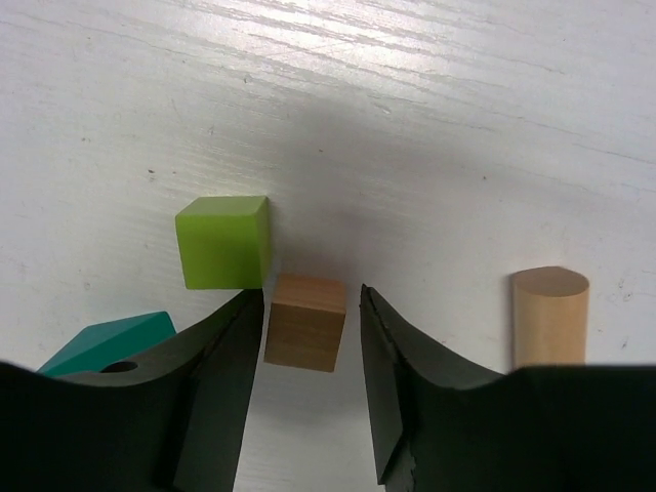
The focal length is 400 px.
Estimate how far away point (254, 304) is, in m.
0.133
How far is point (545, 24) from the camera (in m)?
0.125
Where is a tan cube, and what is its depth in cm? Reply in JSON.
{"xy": [304, 322], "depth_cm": 13.6}
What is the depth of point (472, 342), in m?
0.165
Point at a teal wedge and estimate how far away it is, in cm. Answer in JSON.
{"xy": [108, 341], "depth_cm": 14.6}
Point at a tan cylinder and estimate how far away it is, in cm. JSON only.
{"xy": [549, 316], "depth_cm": 14.4}
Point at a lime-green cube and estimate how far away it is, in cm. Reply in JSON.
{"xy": [223, 242], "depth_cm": 12.4}
